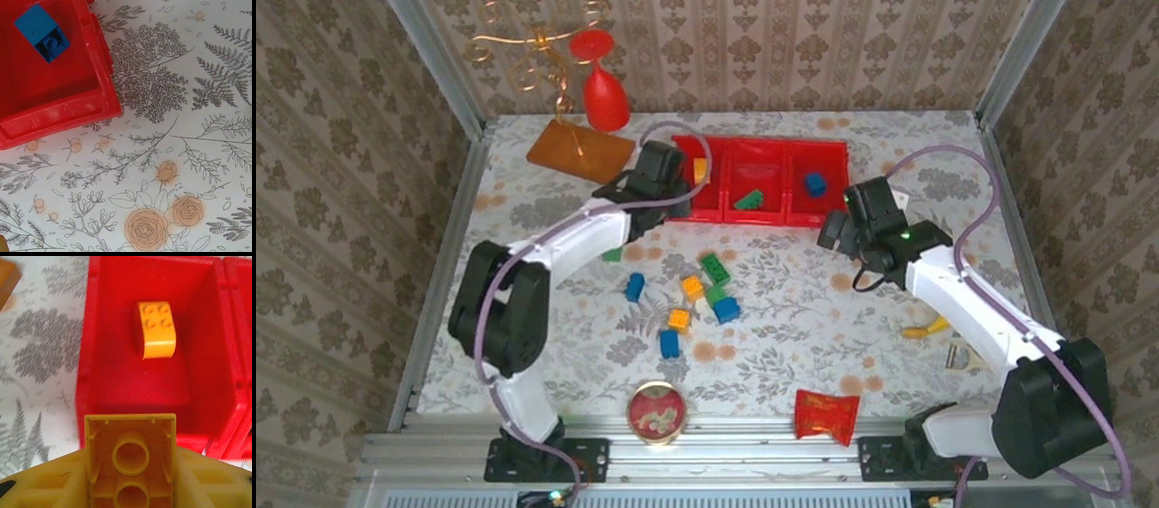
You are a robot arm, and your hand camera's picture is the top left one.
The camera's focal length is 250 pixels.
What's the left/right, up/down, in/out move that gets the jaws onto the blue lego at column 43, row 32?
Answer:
left: 8.1 centimeters, up: 7.6 centimeters, forward: 19.2 centimeters
